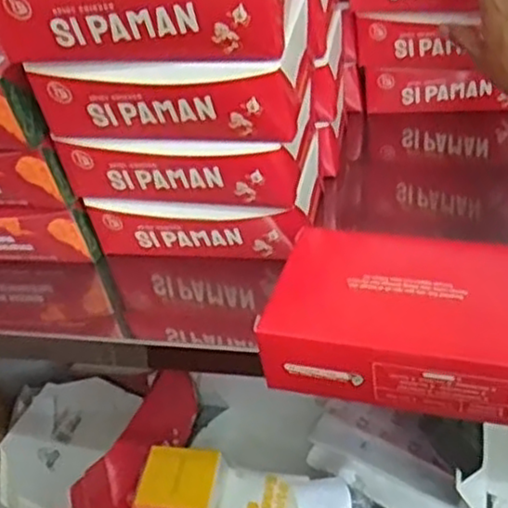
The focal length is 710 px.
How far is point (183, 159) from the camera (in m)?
0.530
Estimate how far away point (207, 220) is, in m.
0.579
